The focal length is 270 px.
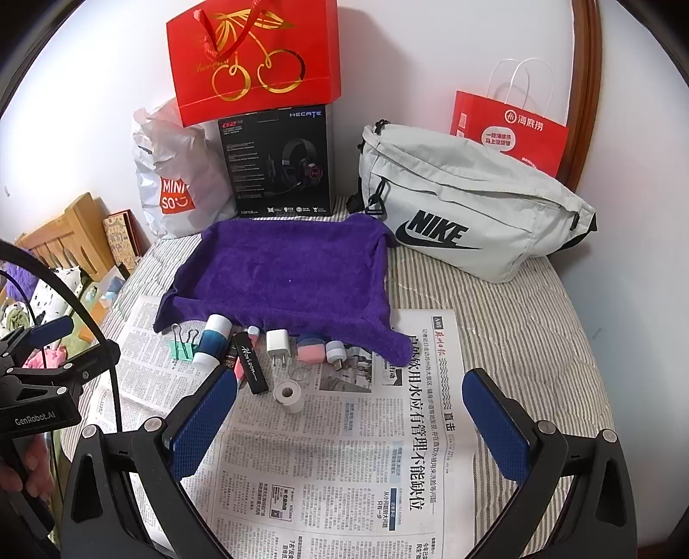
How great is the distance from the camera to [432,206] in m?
0.377

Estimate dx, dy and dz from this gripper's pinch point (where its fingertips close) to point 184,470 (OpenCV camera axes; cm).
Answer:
(-5.3, 1.9, -7.2)

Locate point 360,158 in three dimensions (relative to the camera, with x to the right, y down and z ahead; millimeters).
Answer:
(20, -267, 477)

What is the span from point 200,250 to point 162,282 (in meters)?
0.106

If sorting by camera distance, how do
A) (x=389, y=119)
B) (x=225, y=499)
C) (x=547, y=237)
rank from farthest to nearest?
(x=389, y=119) > (x=547, y=237) > (x=225, y=499)

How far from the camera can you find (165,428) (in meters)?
0.061

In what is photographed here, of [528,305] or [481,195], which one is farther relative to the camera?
[528,305]

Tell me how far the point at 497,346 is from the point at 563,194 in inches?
10.40

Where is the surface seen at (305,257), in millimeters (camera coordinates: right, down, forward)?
(-77, -60, 444)

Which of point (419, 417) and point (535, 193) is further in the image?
point (535, 193)

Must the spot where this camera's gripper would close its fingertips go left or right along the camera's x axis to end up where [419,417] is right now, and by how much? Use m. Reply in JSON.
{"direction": "right", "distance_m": 0.076}

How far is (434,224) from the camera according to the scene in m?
0.385

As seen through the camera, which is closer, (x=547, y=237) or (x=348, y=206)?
(x=547, y=237)

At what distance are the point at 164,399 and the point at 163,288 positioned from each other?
0.234 m

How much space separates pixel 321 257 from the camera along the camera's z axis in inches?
17.44

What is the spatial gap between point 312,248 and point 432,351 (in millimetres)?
268

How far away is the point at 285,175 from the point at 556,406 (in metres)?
0.599

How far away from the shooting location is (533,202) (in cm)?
30.2

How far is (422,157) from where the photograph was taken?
371mm

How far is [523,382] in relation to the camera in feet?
0.935

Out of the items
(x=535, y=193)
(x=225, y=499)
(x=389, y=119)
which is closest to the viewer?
(x=225, y=499)

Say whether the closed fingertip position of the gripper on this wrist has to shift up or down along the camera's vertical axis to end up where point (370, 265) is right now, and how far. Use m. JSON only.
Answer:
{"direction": "up", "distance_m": 0.081}

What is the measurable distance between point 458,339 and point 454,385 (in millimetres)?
65

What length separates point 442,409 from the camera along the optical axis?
26.9 cm

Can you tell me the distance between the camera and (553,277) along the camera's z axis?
0.418m

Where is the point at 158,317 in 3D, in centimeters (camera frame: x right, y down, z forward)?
(-29.0, 3.8, 32.4)

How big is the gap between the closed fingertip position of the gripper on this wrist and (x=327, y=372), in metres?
0.192
